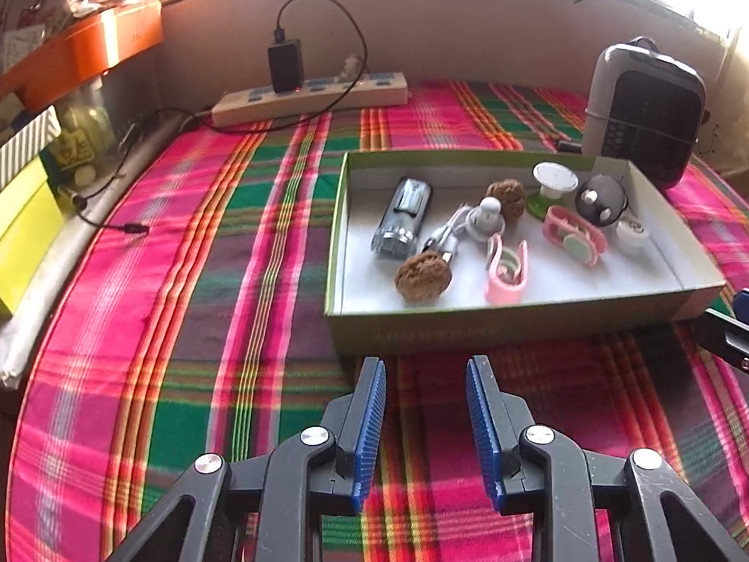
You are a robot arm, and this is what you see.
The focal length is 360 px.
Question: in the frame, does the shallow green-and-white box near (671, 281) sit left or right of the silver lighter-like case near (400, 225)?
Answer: right

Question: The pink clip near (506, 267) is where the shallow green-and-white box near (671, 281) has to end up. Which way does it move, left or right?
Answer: left

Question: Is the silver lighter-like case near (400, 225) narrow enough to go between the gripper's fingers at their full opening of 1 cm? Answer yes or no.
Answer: no

